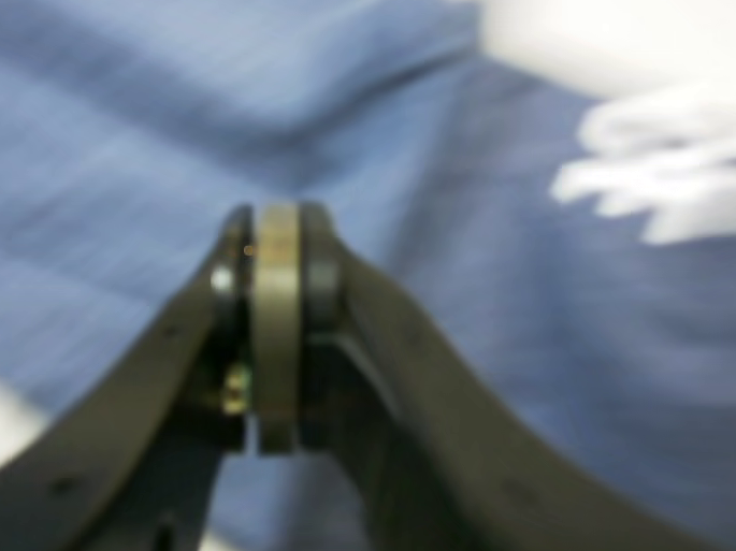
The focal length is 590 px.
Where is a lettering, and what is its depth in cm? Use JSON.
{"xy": [674, 174], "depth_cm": 17.3}
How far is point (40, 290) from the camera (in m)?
0.192
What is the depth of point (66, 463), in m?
0.060
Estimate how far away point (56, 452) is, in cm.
6.1
